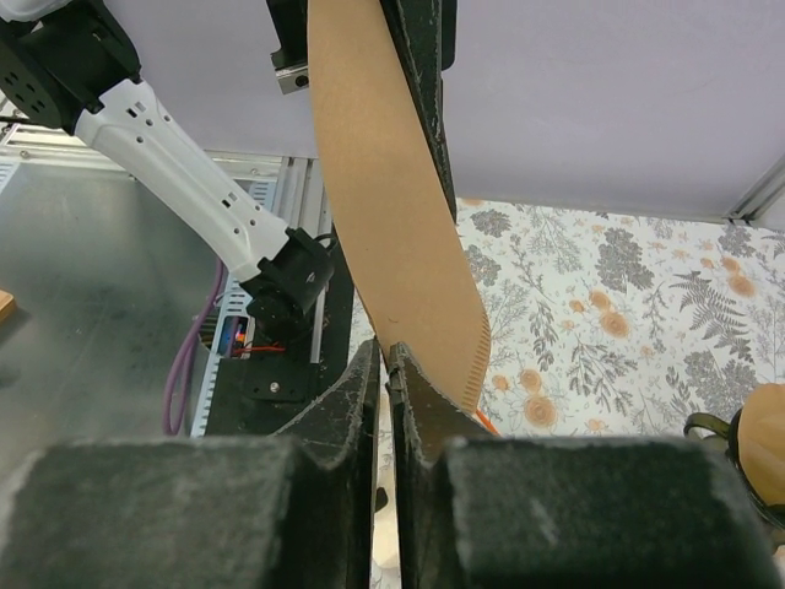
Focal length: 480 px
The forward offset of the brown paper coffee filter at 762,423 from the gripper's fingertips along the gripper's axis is 0.059 meters.
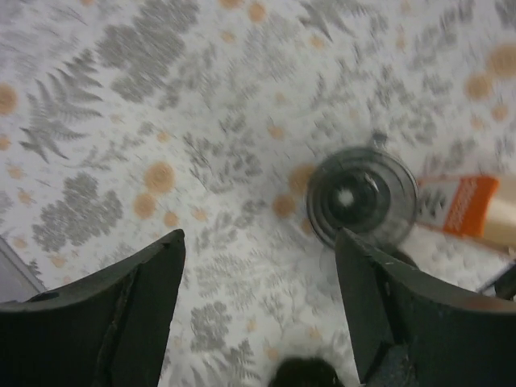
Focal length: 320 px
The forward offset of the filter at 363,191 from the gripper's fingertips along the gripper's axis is 0.132 meters.
